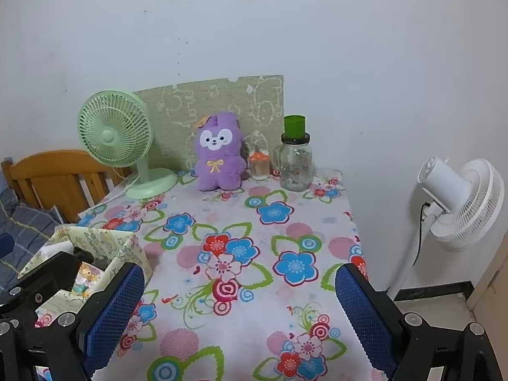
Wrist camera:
Q1. Depth comparison between the purple plush rabbit located at (218, 154) and the pale yellow printed box located at (104, 245): which is farther?
A1. The purple plush rabbit.

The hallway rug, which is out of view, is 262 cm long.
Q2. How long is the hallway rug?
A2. The hallway rug is 262 cm long.

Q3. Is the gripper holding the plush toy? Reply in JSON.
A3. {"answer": "no"}

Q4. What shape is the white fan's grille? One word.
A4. Round

Q5. is the purple plush rabbit located at (218, 154) over 9 in wide
Write 1 for yes and 0 for no.
A5. 0

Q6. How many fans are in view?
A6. Two fans

